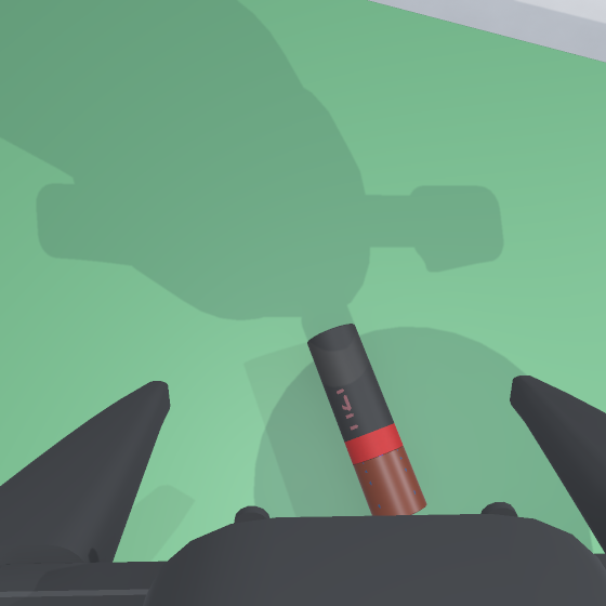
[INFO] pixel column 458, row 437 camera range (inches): 7.8
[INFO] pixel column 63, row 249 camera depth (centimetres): 22.2
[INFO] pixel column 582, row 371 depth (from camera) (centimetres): 20.2
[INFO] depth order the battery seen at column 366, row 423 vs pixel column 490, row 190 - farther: pixel column 490, row 190
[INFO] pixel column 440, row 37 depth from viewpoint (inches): 9.4
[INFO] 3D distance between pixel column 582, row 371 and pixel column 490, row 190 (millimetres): 77
